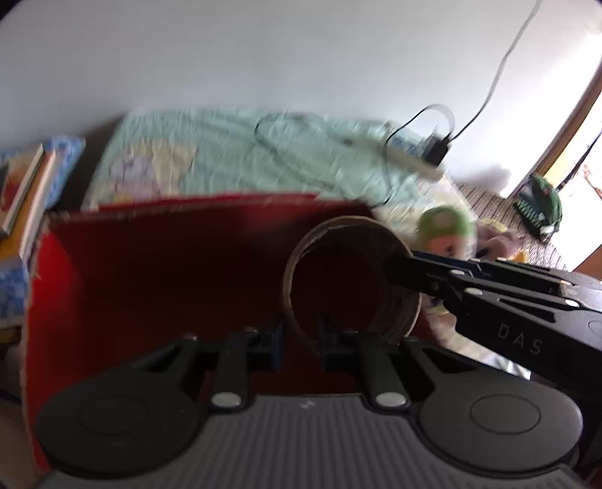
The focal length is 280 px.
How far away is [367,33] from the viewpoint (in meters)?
0.468

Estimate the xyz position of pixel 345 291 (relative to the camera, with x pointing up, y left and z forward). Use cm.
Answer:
(-4.4, -3.7, 29.2)

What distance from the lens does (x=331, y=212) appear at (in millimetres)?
248

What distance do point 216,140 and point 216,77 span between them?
0.532 ft

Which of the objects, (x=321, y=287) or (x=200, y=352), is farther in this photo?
(x=321, y=287)

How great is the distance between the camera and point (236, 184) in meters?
0.407

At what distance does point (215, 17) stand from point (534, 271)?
0.602 meters

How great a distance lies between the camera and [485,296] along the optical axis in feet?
0.346

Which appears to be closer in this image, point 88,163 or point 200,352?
point 200,352

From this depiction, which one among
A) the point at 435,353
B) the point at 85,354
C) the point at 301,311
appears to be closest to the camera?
the point at 435,353

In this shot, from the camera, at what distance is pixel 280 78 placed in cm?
52.3

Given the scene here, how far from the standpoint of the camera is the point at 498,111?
0.724 m

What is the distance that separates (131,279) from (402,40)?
2.281 ft

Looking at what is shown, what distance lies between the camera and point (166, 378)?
0.063 metres

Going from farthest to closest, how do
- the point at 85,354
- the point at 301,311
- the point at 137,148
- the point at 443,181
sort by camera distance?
the point at 443,181 > the point at 137,148 > the point at 301,311 > the point at 85,354

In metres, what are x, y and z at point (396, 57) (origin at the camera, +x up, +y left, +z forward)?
(0.458, -0.205, 0.530)

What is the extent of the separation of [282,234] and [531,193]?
117.1 cm

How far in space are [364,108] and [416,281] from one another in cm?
61.3

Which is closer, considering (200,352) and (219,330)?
(200,352)

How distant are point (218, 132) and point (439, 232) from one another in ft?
1.389

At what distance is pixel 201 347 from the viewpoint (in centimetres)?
8.7

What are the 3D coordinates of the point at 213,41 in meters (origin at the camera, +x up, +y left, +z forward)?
(0.406, 0.188, 0.411)

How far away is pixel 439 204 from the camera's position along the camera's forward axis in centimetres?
54.6
